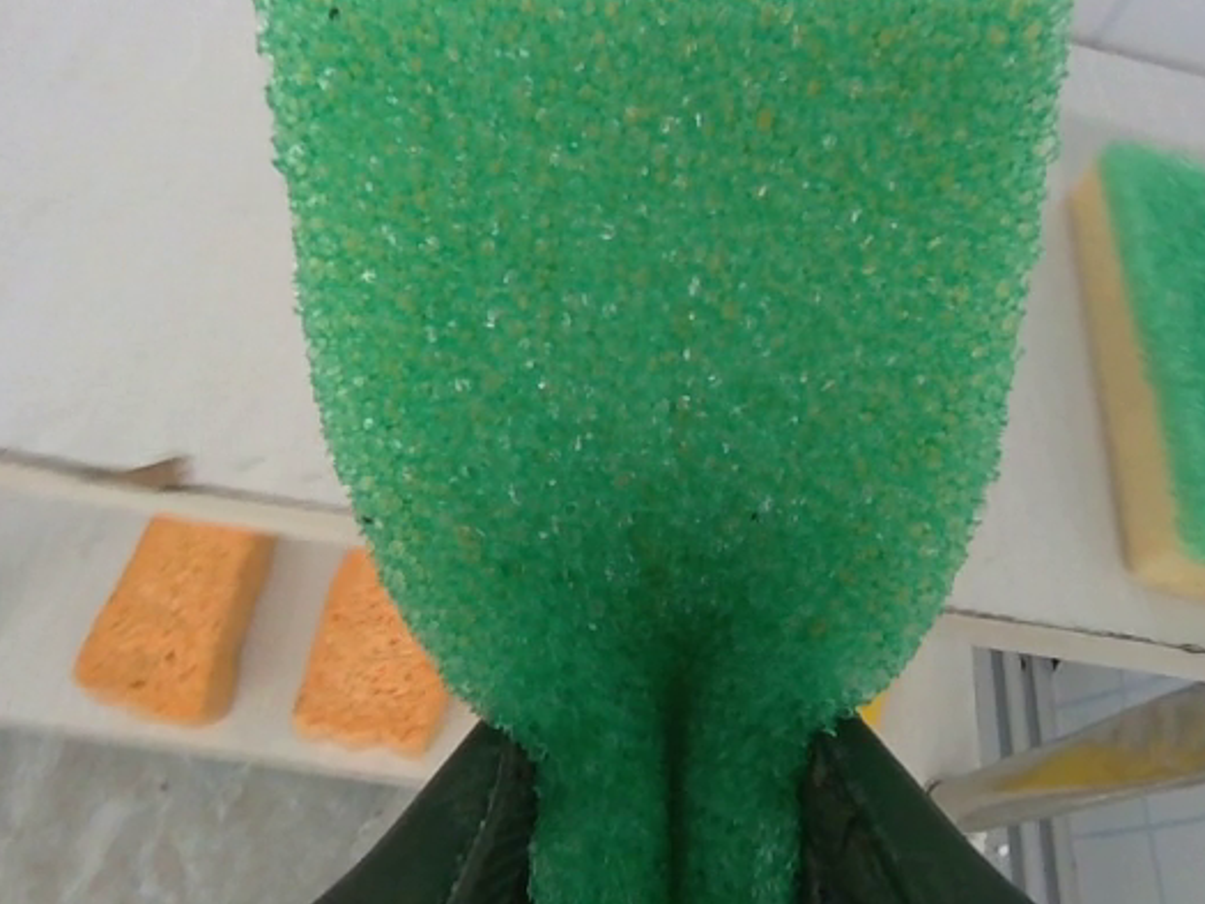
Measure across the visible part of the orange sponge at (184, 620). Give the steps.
Actual span ~ 5.6 cm
Endpoints: (110, 600), (243, 636)
Span in the image = sqrt((243 - 110)**2 + (636 - 600)**2) = 138 px
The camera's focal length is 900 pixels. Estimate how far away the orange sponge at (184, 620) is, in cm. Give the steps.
Distance = focal length * actual span / span in the image = 900 * 5.6 / 138 = 36.5 cm
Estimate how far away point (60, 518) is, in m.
0.421
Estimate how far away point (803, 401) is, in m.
0.073
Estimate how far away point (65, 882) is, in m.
0.402
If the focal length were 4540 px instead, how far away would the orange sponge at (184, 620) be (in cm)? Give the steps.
Distance = focal length * actual span / span in the image = 4540 * 5.6 / 138 = 184.2 cm
